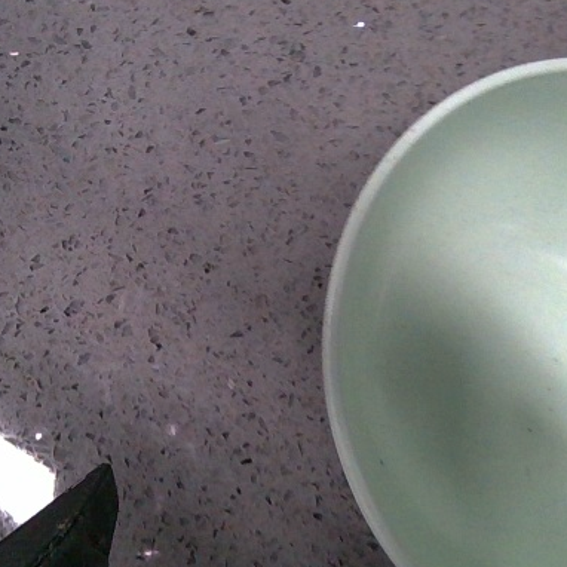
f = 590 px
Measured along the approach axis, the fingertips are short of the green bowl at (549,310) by 81 mm.
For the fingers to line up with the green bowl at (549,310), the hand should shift 65 mm to the right.
